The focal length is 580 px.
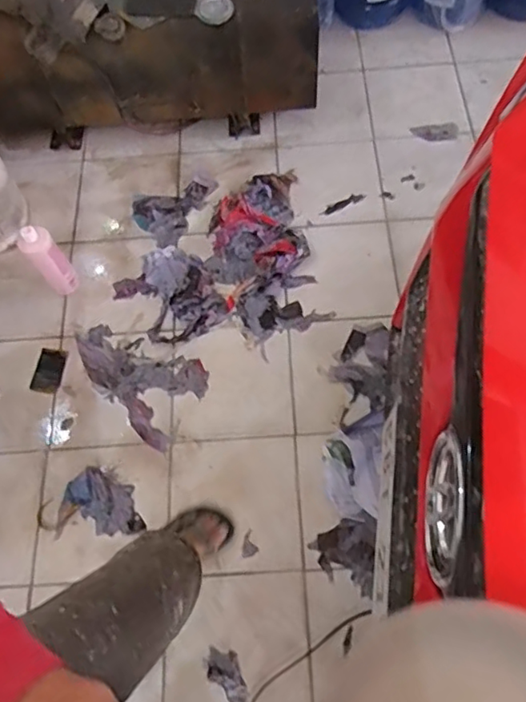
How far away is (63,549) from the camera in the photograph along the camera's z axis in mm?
1286

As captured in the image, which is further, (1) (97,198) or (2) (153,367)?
(1) (97,198)

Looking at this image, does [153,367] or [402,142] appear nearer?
[153,367]

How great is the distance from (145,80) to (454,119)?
3.029 ft

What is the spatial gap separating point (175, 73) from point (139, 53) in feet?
0.357

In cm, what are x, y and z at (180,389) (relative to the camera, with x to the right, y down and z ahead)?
(-20.2, 9.4, 142.6)

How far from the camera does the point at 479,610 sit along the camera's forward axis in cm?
35.4

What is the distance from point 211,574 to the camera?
1.260m

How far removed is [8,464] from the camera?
1374mm

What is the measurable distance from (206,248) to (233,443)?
0.550 metres

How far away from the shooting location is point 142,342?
1476 mm

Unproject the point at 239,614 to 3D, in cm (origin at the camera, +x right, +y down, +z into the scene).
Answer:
(-4.8, 54.9, 123.4)

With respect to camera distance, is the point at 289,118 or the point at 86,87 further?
the point at 289,118

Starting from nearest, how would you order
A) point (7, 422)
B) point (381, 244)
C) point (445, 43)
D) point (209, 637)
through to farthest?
point (209, 637)
point (7, 422)
point (381, 244)
point (445, 43)

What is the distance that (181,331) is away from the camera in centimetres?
147.4

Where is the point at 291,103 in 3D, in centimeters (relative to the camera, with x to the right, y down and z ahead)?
(8.3, -73.2, 167.3)

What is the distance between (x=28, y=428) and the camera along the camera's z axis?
139.9 centimetres

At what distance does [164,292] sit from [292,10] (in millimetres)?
793

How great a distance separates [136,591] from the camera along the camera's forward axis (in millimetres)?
714

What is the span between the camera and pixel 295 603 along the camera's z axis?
1.230 metres

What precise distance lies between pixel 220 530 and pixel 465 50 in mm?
1656

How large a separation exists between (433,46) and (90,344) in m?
1.442

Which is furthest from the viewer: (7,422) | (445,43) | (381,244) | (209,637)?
(445,43)
